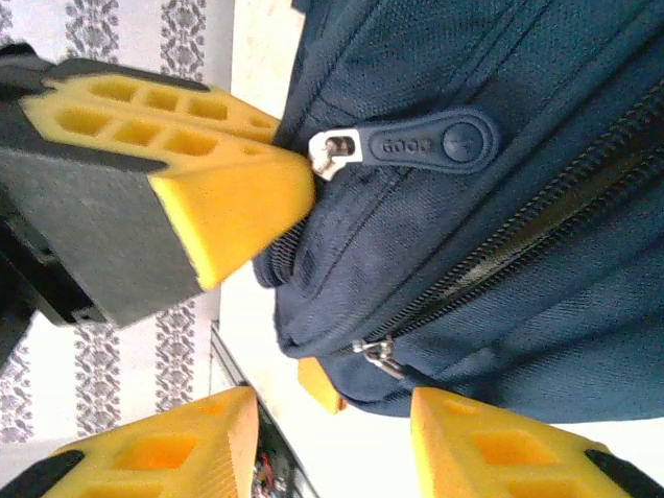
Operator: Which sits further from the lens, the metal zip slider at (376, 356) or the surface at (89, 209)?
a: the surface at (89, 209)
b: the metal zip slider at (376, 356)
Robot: b
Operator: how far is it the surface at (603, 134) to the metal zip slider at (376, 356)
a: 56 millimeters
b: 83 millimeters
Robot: b
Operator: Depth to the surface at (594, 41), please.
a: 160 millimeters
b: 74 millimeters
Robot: b
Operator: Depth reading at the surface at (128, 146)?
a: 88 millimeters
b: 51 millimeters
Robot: a
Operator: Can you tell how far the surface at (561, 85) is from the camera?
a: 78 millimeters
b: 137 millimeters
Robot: a
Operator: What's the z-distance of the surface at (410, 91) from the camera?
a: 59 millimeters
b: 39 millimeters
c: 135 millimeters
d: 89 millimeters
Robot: d
